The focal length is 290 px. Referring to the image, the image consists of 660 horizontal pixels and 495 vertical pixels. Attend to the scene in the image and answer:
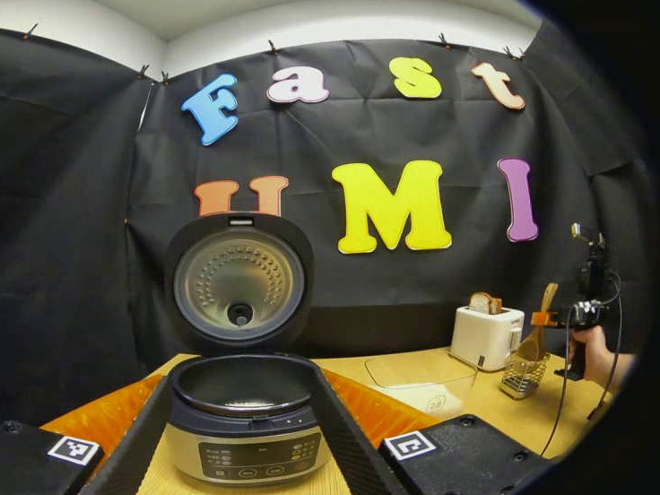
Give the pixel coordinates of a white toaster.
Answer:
[486, 335]

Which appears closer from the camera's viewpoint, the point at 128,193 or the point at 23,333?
the point at 23,333

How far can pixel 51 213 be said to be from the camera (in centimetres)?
54.1

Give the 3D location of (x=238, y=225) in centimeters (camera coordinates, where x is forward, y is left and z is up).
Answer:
(35.2, 11.7, 3.3)

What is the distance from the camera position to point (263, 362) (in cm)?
37.8

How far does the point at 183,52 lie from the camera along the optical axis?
1029 mm

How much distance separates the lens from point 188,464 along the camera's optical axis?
0.587 ft

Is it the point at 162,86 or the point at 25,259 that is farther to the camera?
the point at 162,86

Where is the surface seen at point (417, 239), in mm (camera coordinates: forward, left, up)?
(776, -249, 25)

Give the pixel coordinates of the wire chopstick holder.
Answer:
(519,374)

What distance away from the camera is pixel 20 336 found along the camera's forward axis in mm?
396

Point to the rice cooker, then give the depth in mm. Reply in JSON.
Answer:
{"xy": [246, 447], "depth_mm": 185}

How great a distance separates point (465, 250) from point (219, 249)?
0.68 m

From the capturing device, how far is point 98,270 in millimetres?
695

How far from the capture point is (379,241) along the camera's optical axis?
0.79 meters

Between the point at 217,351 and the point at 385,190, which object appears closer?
the point at 217,351

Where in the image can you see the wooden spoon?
(533,340)

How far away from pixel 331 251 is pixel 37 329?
936 millimetres

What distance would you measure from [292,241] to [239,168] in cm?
60.8

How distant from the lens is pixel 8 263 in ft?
1.29

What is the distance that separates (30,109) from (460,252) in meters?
1.40
